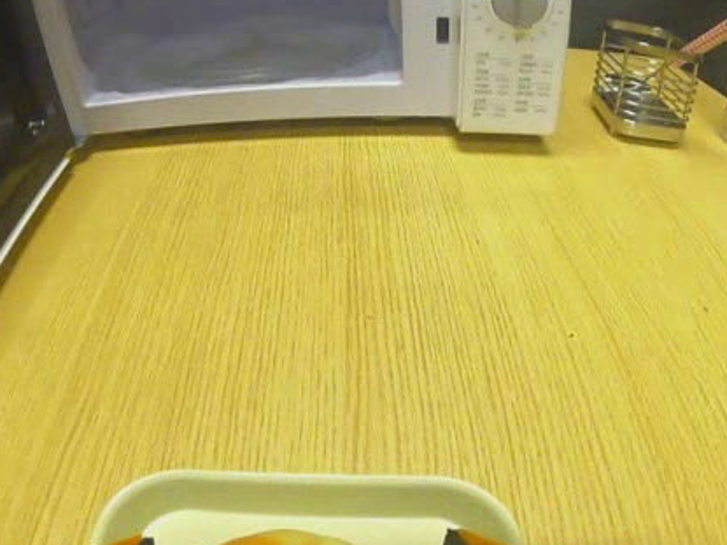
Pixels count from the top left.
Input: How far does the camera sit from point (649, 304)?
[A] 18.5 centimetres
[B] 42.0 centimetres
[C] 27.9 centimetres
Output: [C]
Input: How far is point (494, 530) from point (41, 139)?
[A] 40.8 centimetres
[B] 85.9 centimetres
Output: [A]
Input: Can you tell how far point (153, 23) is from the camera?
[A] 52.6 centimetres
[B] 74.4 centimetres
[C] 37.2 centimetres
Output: [C]
